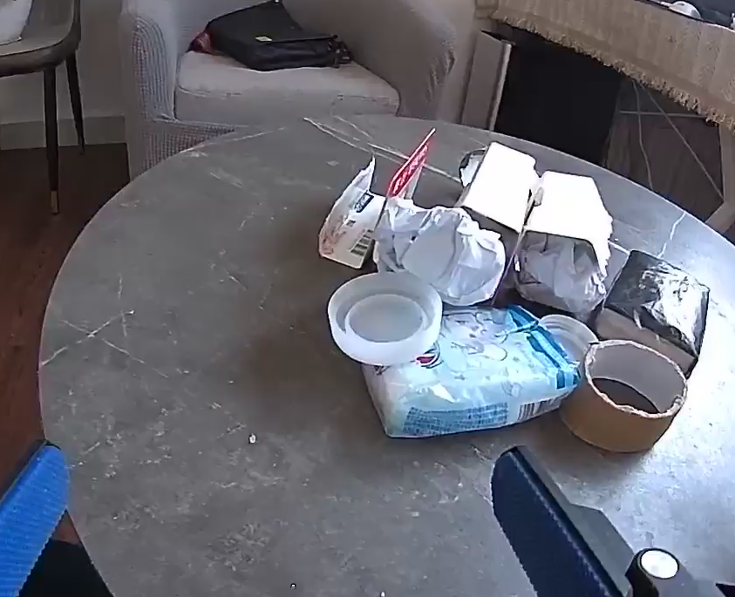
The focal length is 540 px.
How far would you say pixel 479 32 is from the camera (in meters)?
1.564

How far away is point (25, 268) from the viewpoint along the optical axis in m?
0.996

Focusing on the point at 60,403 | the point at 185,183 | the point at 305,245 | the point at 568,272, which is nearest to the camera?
the point at 60,403

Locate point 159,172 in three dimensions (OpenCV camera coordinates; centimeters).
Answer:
(-12.6, -7.8, 30.6)

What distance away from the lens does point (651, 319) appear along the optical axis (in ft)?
0.730

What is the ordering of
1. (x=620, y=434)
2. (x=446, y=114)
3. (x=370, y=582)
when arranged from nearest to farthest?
(x=370, y=582) < (x=620, y=434) < (x=446, y=114)

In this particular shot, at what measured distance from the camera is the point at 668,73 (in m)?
0.929

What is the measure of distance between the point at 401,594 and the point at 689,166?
5.304ft

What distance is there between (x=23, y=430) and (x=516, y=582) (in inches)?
31.67

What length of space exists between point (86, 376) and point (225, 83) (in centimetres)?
97.4

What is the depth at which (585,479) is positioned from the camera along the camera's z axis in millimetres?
175

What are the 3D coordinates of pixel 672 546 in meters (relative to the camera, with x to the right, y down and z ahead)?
(0.113, 0.086, 0.154)

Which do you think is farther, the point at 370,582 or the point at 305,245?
the point at 305,245

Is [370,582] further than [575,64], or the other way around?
[575,64]

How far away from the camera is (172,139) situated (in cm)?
100.4

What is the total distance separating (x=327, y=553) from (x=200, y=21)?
141.5 cm

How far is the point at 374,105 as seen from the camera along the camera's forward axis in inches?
43.09

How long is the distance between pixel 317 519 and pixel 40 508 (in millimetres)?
83

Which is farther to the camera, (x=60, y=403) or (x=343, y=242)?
(x=343, y=242)

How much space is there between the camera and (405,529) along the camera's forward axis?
5.90 inches

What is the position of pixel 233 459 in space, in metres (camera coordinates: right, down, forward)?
(-0.041, 0.051, 0.159)

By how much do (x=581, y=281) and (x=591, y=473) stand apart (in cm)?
8.4

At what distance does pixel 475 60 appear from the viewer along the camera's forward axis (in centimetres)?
160.8
